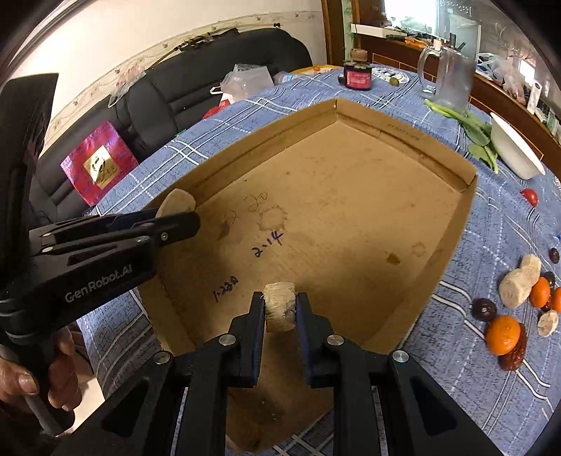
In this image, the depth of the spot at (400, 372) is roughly 2.1 in.
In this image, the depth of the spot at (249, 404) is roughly 4.4 in.
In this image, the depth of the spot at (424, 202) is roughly 6.8 in.
